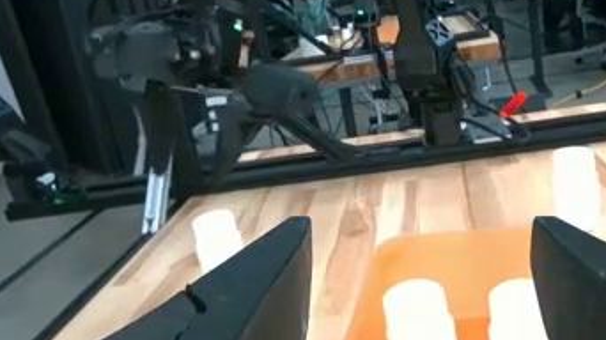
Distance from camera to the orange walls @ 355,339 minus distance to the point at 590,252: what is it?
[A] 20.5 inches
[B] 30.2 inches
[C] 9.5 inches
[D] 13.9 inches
[C]
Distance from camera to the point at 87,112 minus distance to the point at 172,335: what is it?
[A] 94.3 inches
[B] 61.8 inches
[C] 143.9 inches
[C]
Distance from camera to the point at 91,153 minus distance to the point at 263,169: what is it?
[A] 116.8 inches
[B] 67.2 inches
[A]
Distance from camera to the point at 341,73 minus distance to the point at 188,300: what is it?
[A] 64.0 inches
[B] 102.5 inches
[A]
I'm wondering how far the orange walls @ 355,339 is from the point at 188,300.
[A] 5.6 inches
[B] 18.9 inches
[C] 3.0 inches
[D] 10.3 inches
[D]
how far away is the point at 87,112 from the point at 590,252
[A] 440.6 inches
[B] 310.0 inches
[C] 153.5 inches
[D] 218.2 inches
[C]
